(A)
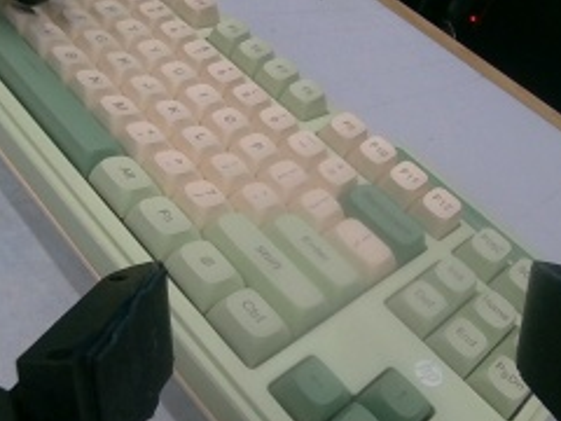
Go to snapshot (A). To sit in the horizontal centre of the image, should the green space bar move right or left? right
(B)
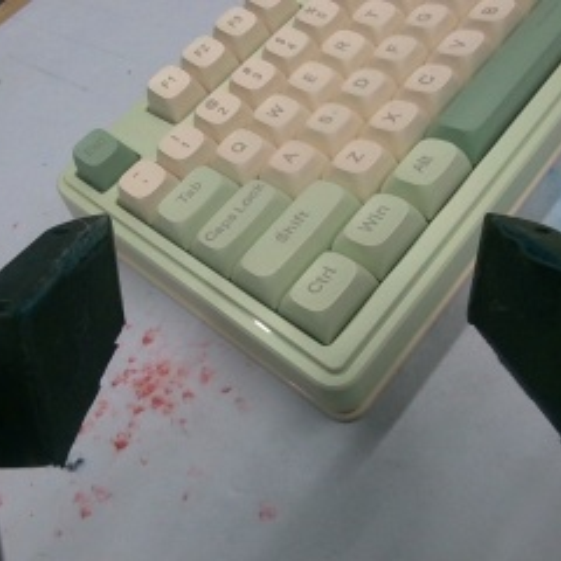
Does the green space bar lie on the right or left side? right
